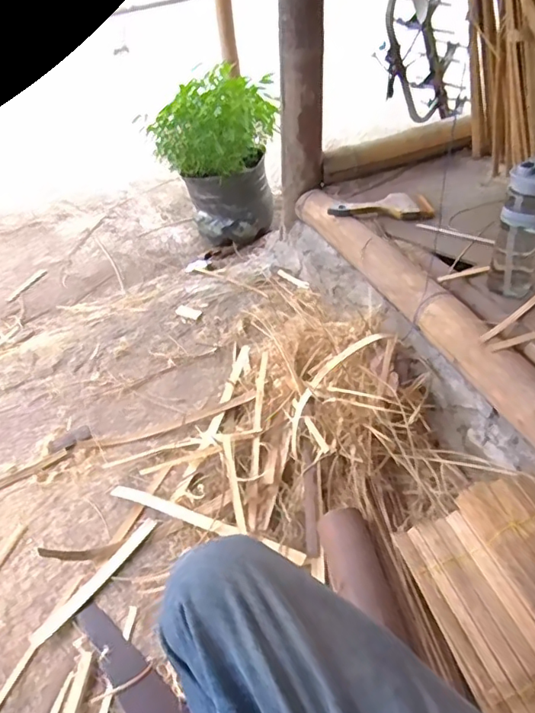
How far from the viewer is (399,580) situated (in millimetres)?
722

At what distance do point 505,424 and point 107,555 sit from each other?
64.2cm

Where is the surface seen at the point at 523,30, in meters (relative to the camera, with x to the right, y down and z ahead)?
(0.437, -0.555, 0.909)

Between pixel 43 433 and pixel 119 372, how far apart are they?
19.2cm

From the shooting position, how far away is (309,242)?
1.229 meters

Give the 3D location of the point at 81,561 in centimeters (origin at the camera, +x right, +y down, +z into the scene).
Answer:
(-28.7, 31.8, 82.6)

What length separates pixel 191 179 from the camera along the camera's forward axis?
1390 millimetres

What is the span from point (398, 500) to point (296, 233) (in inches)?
26.91

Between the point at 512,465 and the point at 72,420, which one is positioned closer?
the point at 512,465

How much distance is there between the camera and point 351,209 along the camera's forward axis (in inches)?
44.50

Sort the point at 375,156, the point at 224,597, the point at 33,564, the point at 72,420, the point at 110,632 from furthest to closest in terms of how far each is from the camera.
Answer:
1. the point at 375,156
2. the point at 72,420
3. the point at 33,564
4. the point at 110,632
5. the point at 224,597

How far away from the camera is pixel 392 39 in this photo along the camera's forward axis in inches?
45.38

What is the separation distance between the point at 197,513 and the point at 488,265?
64.8 centimetres

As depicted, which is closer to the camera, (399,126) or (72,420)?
(72,420)

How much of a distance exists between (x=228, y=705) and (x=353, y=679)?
0.095m

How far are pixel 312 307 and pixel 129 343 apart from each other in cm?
41.6

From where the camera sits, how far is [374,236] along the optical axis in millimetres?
1071

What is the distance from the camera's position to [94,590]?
0.787 m

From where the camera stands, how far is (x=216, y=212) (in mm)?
1444

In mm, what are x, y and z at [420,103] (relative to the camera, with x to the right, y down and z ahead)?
(387, -640, 1352)

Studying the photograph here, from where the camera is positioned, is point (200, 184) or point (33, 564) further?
point (200, 184)

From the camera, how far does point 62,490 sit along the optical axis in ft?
3.042

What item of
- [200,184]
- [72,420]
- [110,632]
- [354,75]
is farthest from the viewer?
[354,75]
